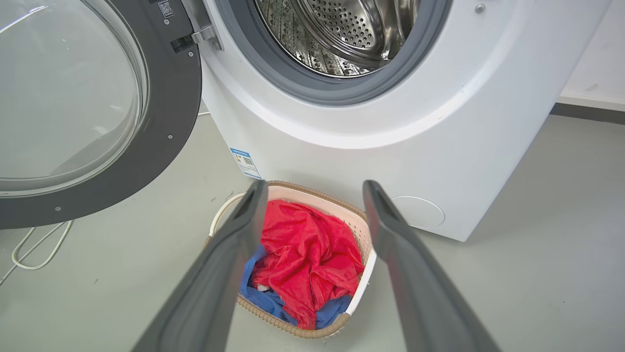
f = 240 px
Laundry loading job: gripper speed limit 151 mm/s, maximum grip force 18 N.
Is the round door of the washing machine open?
Yes, it is open.
how far is the door at pixel (166, 122) from the spot at pixel (259, 190) in real life
15.9 inches
Give the depth of the open steel drum at pixel (341, 34) relative to the camera.
27.3 inches
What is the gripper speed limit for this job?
151 mm/s
How far is the spot at pixel (399, 257) to the open steel drum at pixel (341, 34)?
29.6 inches
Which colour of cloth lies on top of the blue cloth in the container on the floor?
Red
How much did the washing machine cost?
The photo doesn't show what the washing machine cost, so I can't tell.
